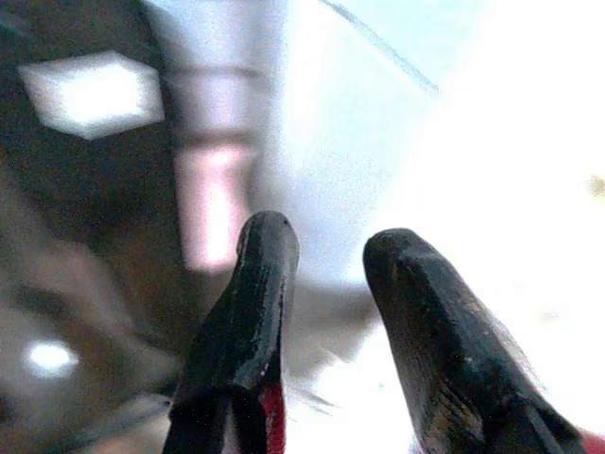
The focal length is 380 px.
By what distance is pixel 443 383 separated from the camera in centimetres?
6.2

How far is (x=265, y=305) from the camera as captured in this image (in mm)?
64

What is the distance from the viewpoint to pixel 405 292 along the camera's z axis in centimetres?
7.5

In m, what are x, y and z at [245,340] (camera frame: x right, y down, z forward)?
(-0.009, 0.018, 0.059)

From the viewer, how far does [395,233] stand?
0.097 m

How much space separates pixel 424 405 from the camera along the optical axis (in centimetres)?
6.7

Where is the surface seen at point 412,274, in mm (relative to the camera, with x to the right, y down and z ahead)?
(21, 10, 72)

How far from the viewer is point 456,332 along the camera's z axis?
0.203ft

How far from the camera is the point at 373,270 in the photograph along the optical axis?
0.305ft

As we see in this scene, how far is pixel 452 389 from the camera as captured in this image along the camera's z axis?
6.0cm

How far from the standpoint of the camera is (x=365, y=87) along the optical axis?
0.206 metres

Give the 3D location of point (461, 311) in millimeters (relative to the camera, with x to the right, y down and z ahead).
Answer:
(27, 15, 63)

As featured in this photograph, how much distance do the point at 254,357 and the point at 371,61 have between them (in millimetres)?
179
